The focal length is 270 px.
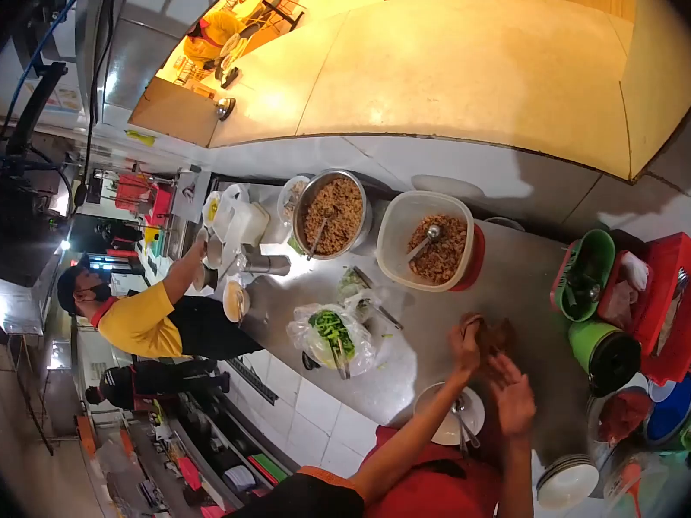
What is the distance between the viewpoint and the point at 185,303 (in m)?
2.376

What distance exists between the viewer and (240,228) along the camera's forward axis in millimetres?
957

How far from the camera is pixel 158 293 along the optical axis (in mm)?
765

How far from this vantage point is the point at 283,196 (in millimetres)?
835

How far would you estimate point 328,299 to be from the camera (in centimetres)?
77.0

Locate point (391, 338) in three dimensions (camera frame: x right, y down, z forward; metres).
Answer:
(0.119, 0.206, 0.659)

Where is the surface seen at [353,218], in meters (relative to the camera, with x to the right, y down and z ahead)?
(0.019, -0.101, 0.667)

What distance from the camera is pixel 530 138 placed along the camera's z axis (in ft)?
0.791

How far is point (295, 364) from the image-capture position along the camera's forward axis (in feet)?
2.793

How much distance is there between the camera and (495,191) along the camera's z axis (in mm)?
463

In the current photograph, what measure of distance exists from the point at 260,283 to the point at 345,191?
1.696 ft

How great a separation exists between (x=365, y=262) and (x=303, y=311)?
226 mm

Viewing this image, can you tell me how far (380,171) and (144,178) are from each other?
7.357 ft

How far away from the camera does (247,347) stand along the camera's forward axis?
7.967 feet

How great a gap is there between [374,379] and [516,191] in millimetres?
577

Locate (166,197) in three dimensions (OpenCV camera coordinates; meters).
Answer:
(-1.593, -0.552, 1.926)

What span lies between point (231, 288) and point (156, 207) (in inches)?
63.06

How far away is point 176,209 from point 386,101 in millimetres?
1826
